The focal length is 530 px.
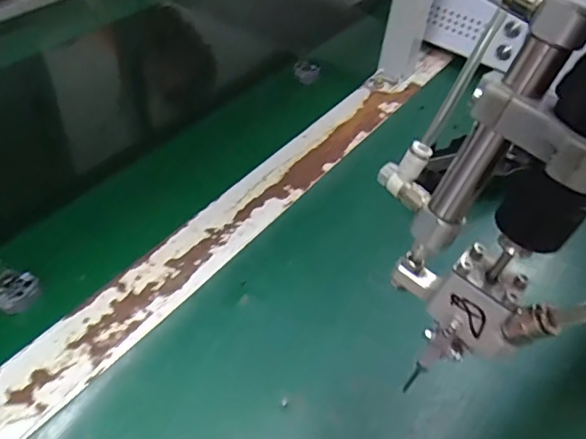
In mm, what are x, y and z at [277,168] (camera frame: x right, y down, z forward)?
(-13, -43, 448)

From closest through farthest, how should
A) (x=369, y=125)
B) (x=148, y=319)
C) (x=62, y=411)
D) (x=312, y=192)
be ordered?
(x=62, y=411)
(x=148, y=319)
(x=312, y=192)
(x=369, y=125)

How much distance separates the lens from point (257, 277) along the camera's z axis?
363mm

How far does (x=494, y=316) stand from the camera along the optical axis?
184mm

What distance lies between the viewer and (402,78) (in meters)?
0.57

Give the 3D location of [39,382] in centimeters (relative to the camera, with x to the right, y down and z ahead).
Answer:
(-14.2, 9.1, 29.2)

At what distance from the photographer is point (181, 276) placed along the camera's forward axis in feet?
1.16

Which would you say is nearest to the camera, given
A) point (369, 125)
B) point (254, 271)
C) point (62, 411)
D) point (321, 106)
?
point (62, 411)

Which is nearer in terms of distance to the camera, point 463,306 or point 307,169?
point 463,306

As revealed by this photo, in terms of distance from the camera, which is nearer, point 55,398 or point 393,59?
point 55,398

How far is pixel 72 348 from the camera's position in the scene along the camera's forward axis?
308 millimetres

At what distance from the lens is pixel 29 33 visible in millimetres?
700

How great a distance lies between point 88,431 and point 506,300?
217mm

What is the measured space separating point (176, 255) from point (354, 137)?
21.0 centimetres

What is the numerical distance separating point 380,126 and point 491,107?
1.174ft

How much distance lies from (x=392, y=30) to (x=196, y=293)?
0.36 m

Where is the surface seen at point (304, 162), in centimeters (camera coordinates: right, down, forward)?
(1.0, -4.9, 45.5)

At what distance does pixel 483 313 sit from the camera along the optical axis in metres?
0.19

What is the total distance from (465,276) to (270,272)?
0.20 meters

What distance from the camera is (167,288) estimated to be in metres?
0.35

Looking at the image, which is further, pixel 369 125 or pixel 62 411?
pixel 369 125

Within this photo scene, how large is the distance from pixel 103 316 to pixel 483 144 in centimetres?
25.3

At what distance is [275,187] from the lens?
0.43 meters
